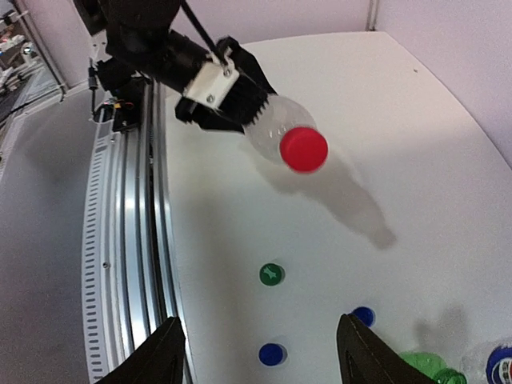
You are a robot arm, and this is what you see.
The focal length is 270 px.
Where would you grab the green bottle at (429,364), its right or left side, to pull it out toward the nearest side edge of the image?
right
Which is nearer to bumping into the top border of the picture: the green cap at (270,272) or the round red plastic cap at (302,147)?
the round red plastic cap
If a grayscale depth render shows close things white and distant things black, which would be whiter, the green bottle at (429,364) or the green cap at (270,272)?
the green bottle
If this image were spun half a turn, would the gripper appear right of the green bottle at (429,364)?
yes
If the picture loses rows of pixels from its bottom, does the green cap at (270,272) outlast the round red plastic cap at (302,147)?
no
